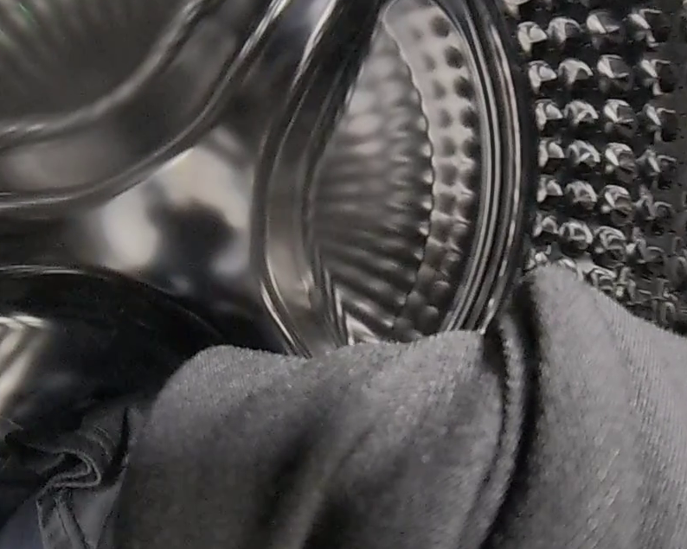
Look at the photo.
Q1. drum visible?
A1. yes

